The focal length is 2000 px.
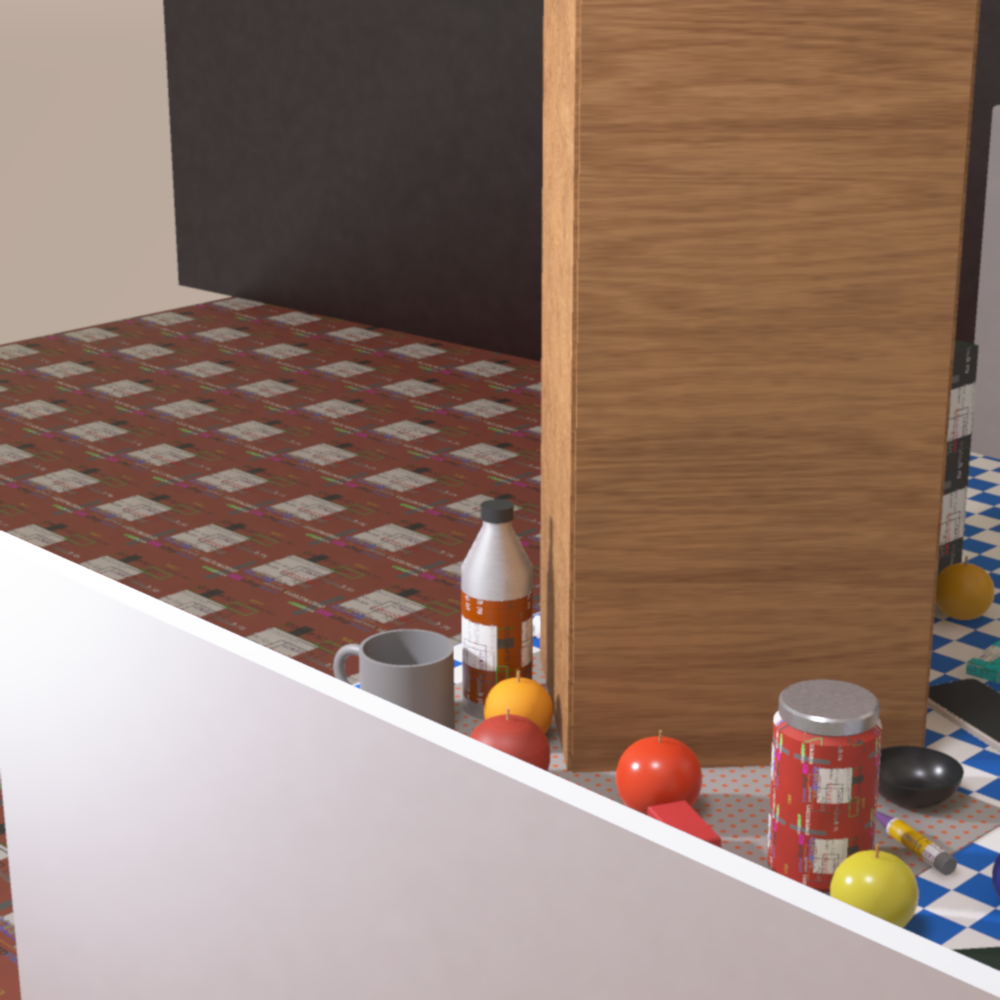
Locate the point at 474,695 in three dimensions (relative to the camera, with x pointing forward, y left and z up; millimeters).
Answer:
(1839, 23, -179)

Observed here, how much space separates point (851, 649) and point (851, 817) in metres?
0.231

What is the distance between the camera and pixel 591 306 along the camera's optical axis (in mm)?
1606

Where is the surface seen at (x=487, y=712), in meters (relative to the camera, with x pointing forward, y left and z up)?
(1.778, 0.011, -0.189)

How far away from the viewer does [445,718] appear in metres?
1.795

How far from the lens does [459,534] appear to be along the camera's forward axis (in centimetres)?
468.3

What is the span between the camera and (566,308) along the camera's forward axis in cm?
165.2

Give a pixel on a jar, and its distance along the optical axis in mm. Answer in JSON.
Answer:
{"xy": [823, 779], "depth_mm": 1512}

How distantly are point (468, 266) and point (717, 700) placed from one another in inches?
181.10

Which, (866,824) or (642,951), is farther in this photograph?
(866,824)

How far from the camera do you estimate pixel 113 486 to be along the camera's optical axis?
501.8 centimetres

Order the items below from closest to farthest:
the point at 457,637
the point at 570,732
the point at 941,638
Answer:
1. the point at 570,732
2. the point at 941,638
3. the point at 457,637

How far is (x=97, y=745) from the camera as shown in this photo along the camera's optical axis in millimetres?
1539

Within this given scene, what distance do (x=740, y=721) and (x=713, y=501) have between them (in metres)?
0.205

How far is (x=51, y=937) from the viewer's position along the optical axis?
5.470ft

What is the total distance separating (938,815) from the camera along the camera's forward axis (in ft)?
5.467

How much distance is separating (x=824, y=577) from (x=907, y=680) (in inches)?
4.94

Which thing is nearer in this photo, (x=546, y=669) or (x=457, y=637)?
(x=546, y=669)

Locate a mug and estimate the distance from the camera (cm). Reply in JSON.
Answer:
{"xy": [409, 682], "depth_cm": 176.3}
